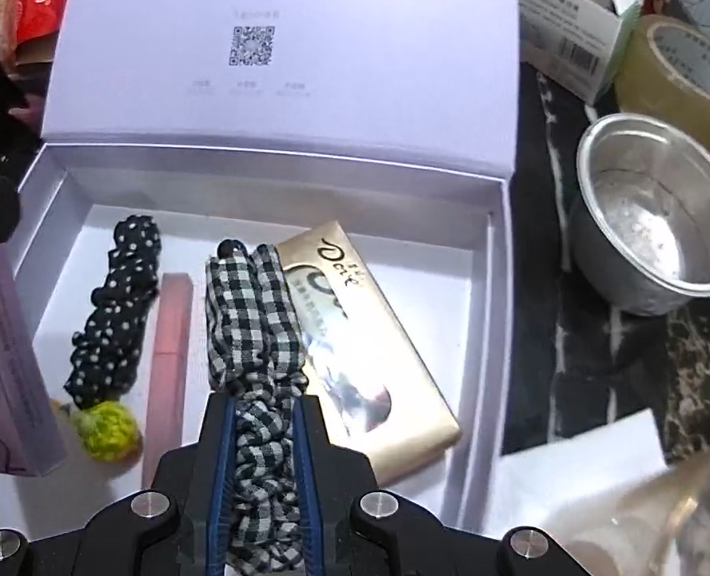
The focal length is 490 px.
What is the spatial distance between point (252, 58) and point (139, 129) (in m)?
0.060

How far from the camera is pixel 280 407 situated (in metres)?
0.119

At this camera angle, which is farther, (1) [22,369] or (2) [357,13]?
(2) [357,13]

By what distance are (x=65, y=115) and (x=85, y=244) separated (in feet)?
0.241

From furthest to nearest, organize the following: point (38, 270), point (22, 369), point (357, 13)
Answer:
point (38, 270), point (357, 13), point (22, 369)

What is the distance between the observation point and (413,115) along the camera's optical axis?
0.184m

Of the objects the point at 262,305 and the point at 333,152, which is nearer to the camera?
the point at 262,305

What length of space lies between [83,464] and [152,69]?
183 mm

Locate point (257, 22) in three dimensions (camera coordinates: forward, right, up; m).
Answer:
(0.185, -0.037, 0.113)

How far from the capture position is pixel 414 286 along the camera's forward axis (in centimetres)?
22.4

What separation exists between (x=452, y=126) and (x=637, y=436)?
0.522ft

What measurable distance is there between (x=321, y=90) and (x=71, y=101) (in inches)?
4.88

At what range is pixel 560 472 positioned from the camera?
0.611 feet

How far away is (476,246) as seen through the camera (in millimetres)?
224

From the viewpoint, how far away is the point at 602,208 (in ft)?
0.752

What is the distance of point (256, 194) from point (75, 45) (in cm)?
12.2

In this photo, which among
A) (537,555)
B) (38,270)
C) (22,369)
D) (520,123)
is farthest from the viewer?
(520,123)

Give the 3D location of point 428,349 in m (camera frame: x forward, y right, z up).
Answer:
(0.212, 0.032, -0.027)

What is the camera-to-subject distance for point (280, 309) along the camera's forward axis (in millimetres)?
135

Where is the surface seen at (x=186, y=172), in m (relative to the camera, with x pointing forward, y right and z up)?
(0.212, -0.076, 0.054)

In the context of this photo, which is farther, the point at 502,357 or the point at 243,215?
the point at 243,215

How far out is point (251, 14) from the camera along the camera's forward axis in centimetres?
18.5

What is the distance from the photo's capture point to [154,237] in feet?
0.740
